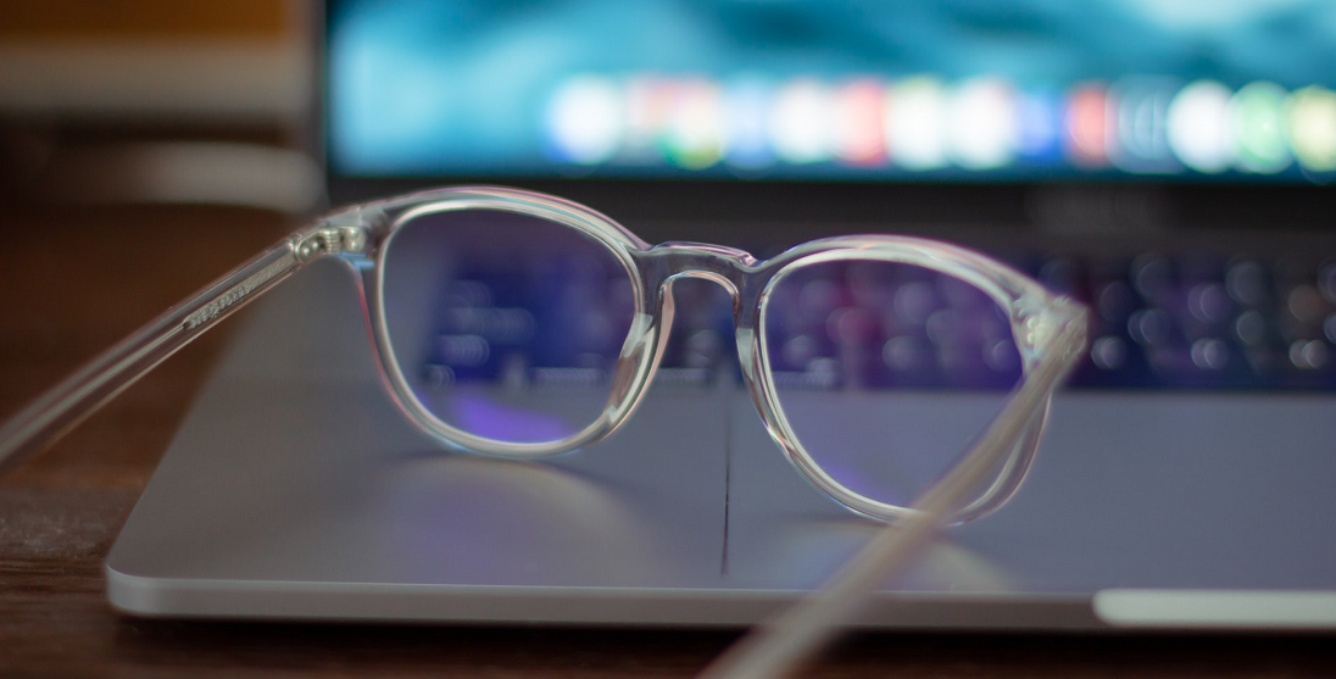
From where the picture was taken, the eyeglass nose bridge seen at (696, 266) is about 26 centimetres away.
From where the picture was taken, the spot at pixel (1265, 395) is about 29 centimetres away.
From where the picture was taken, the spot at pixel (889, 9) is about 36 centimetres away.
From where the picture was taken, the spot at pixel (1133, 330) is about 32 centimetres away.
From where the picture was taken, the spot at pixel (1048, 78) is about 36 centimetres away.
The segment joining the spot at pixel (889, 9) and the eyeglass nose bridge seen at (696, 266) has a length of 13 centimetres.
